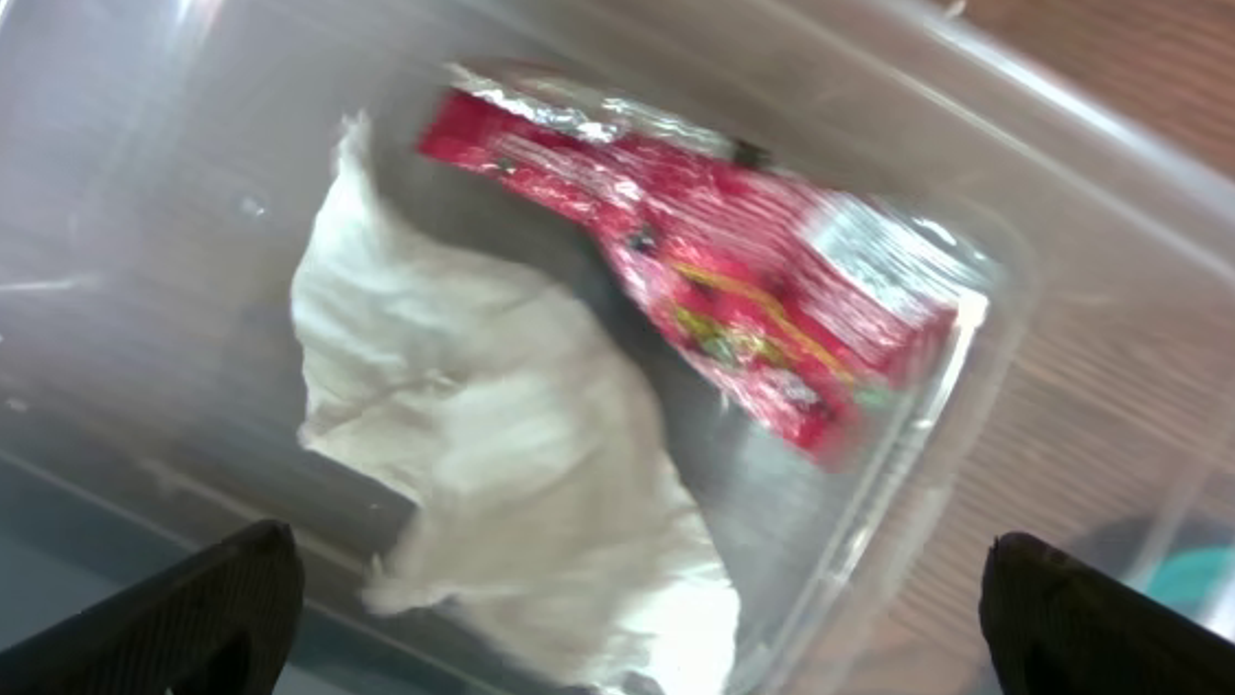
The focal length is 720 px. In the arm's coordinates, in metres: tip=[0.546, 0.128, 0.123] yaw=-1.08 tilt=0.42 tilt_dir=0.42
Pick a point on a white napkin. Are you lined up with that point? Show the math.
White napkin: pixel (479, 397)
Spot straight below the gripper: (631, 430)
Error right in the image ~ -0.038 m
Error up in the image ~ 0.008 m
Image right, in the arm's axes = (cos(yaw), sin(yaw)) = (cos(-1.08), sin(-1.08)) = (0.471, -0.882)
Image up, in the arm's axes = (-sin(yaw), cos(yaw)) = (0.882, 0.471)
Move = error right * image right + error up * image up = -0.038 * (0.471, -0.882) + 0.008 * (0.882, 0.471) = (-0.011, 0.037) m
New position = tip + move = (0.546, 0.128) + (-0.011, 0.037) = (0.535, 0.165) m
Distance to move = sqrt((-0.011)**2 + 0.037**2) = 0.039 m
Lined up (within 0.02 m)? 0.039 >= 0.02, so no
